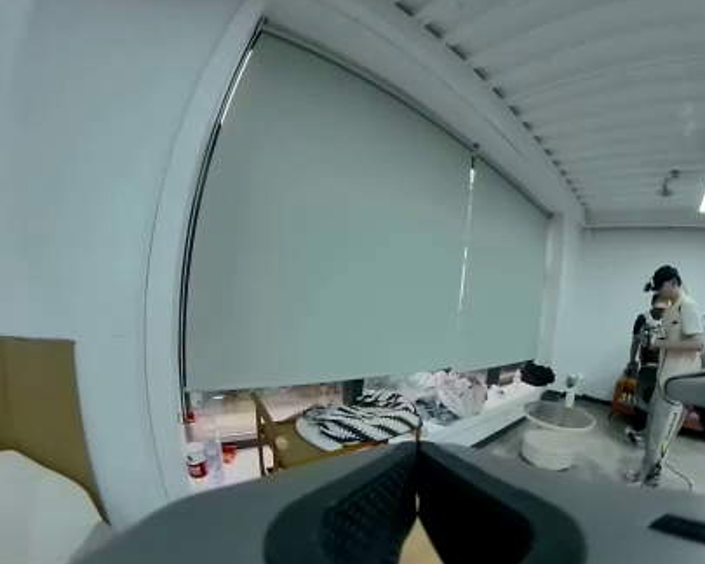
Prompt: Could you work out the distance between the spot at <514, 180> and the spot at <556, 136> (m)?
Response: 0.59 metres

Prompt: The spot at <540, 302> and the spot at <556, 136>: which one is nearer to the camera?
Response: The spot at <556, 136>

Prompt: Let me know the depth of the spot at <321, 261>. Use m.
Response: 1.37 metres

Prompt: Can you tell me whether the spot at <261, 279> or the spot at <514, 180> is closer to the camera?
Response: The spot at <261, 279>

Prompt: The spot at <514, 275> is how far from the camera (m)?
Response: 2.32 metres

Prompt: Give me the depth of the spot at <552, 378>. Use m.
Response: 2.27 metres

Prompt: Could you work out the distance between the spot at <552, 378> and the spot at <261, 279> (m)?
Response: 3.04 metres

